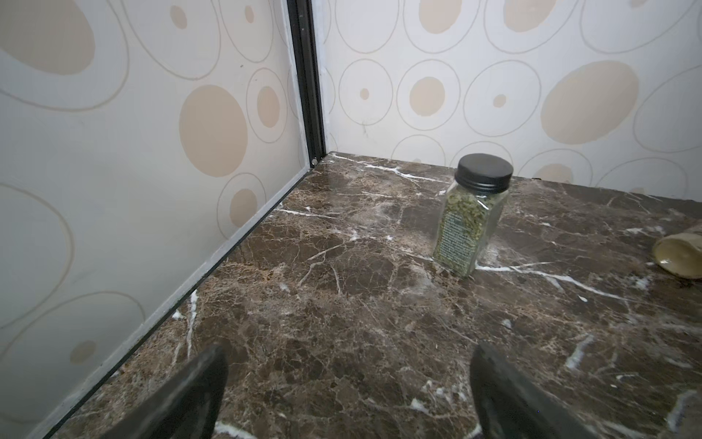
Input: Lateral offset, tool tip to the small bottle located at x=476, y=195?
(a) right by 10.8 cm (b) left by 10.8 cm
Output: (a)
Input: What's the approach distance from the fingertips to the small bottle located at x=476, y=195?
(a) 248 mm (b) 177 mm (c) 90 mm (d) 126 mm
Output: (d)
